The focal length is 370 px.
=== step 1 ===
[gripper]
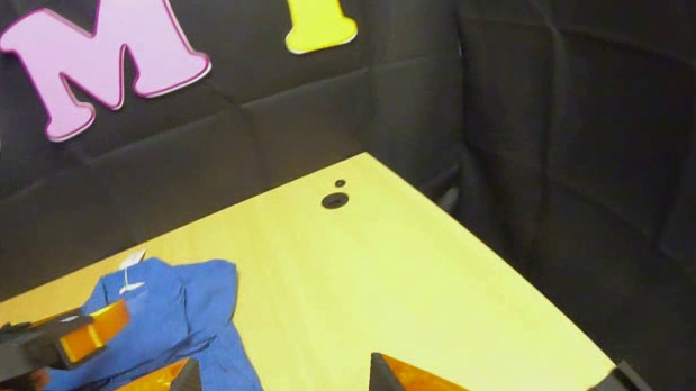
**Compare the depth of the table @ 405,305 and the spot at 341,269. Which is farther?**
spot at 341,269

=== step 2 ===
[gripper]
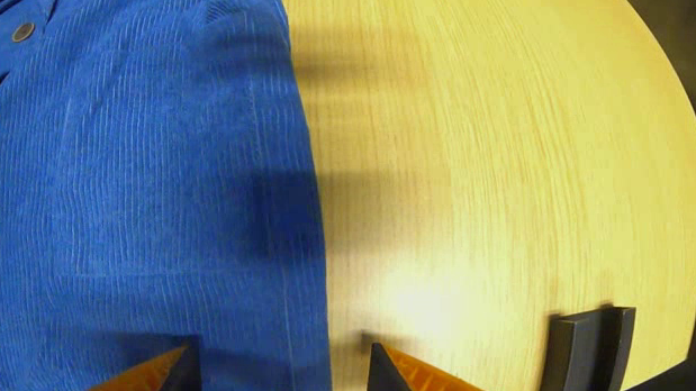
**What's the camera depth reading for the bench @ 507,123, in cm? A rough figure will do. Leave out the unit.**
17

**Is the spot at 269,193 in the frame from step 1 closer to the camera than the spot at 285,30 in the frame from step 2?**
No.

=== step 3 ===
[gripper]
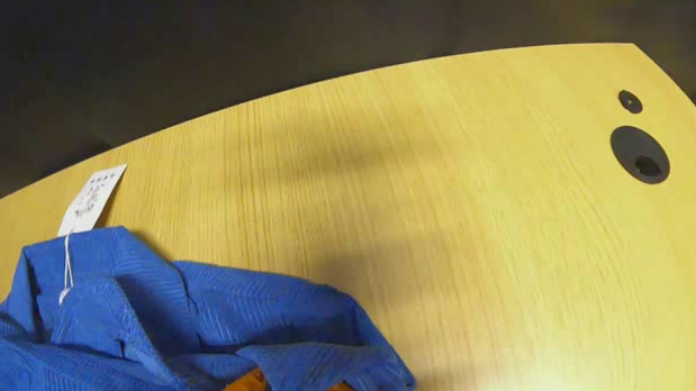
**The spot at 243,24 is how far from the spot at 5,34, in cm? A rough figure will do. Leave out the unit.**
18

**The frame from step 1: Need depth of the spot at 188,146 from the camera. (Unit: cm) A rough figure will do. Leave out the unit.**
66

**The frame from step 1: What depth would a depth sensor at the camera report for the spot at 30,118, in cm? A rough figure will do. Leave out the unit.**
47

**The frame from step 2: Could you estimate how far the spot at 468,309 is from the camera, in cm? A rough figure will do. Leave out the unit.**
15

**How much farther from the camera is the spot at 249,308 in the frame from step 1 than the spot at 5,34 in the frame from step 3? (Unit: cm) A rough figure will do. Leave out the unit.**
33

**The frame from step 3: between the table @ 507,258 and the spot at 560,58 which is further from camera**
spot at 560,58

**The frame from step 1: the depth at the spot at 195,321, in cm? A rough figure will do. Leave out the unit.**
43

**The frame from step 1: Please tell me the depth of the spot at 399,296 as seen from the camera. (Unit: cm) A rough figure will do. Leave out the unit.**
44

